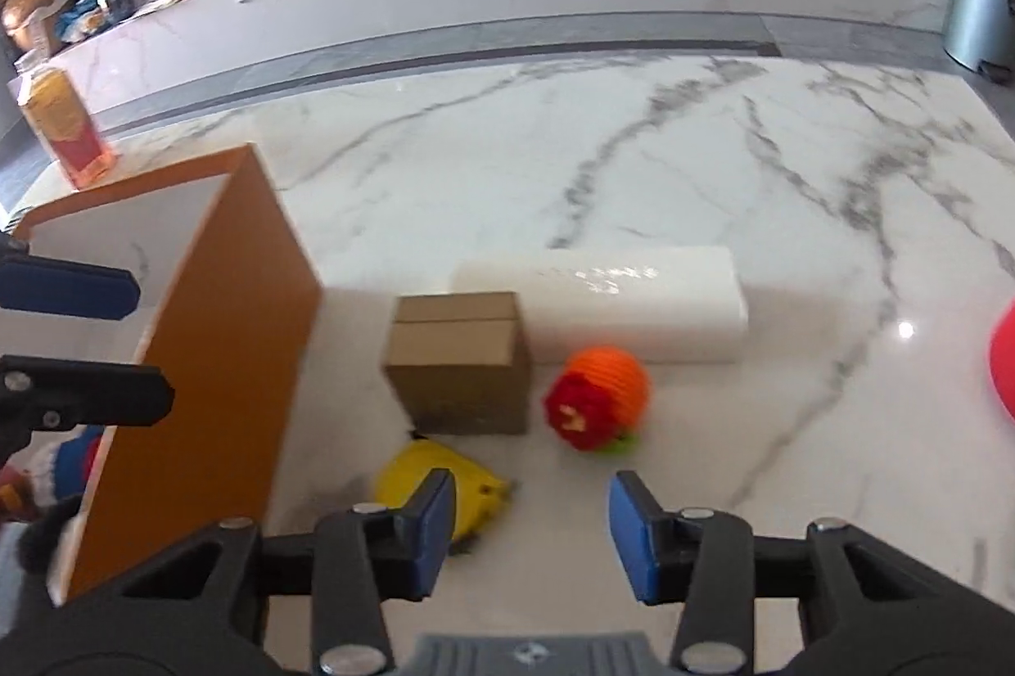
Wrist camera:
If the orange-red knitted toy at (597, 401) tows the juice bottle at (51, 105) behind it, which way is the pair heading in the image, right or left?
Right
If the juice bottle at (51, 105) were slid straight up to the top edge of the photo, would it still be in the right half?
No
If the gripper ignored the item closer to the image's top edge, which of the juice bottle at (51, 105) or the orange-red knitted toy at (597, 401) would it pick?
The orange-red knitted toy
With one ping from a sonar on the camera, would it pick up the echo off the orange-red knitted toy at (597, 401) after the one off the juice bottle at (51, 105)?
No
